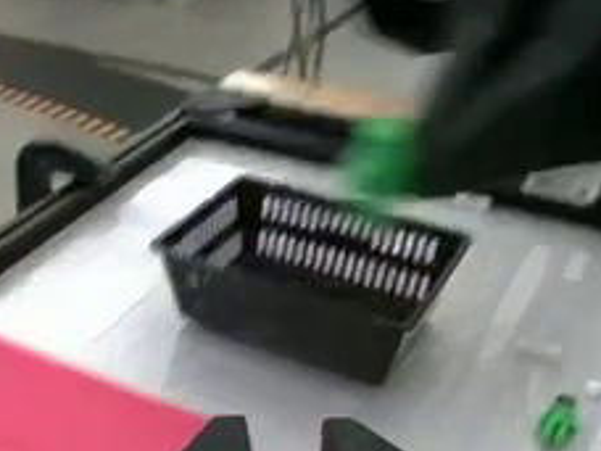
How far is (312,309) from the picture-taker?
0.45 m

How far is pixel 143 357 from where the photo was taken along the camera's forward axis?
1.548 feet

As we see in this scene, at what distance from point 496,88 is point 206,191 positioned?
1.403ft

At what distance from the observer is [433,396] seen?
1.506ft

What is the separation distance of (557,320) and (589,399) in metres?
0.07

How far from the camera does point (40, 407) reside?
37.0 cm

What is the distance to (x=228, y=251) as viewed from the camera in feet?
1.79

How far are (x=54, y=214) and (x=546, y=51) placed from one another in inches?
16.31

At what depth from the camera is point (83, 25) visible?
3.83 meters

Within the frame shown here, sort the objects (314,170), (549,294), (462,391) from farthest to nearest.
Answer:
1. (314,170)
2. (549,294)
3. (462,391)

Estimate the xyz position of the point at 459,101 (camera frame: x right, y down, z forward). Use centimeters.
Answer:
(4.3, -3.3, 24.4)

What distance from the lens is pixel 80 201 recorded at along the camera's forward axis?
608 millimetres

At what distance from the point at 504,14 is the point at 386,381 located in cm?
25.7

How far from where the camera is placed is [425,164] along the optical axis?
0.23m

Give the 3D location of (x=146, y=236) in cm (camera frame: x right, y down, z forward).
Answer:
(-10.8, 0.8, 58.8)

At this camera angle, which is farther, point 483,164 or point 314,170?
point 314,170

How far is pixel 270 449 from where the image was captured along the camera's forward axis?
0.41 m

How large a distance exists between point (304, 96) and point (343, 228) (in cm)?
29.9

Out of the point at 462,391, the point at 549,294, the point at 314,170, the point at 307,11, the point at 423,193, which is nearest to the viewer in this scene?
the point at 423,193

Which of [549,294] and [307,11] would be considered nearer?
[549,294]

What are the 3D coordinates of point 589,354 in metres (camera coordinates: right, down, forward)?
(0.163, 0.075, 0.502)

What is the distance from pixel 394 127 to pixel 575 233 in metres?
0.42

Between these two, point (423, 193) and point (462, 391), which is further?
point (462, 391)
